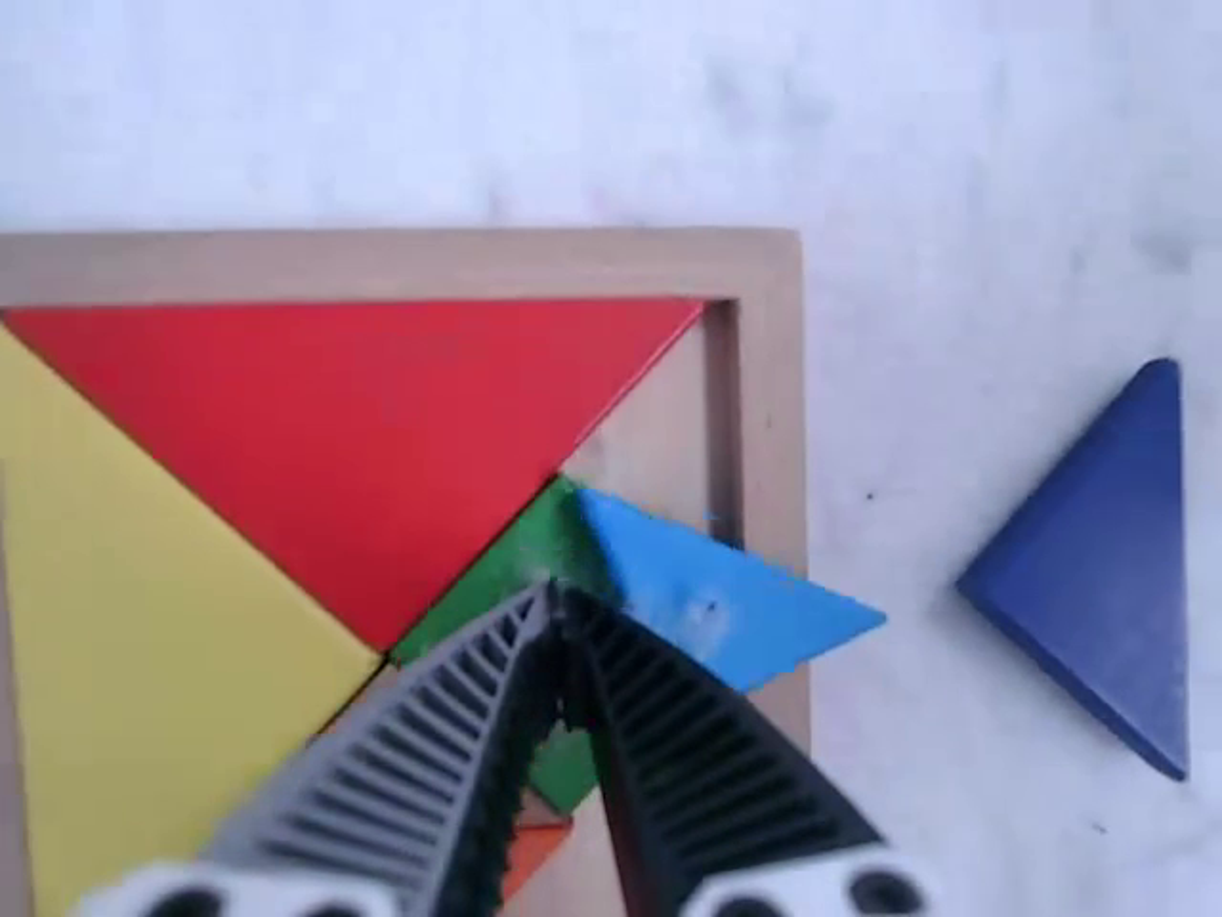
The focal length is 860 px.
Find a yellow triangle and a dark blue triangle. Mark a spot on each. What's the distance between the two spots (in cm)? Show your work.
Yellow triangle: at (134, 652), depth ≈ 11.9 cm
Dark blue triangle: at (1098, 562), depth ≈ 13.0 cm
Gap in the image plane ≈ 13.9 cm
Depth gap = 13.0 - 11.9 = 1.1 cm
Straight-line distance = √(gap in the image plane² + depth gap²) = √(13.9² + 1.1²) = 13.9 cm
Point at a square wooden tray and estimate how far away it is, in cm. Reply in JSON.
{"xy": [764, 268], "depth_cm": 12.4}
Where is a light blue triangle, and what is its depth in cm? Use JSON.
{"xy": [716, 602], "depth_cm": 11.8}
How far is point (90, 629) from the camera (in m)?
0.118
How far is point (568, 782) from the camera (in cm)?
12.4
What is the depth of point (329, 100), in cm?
12.5
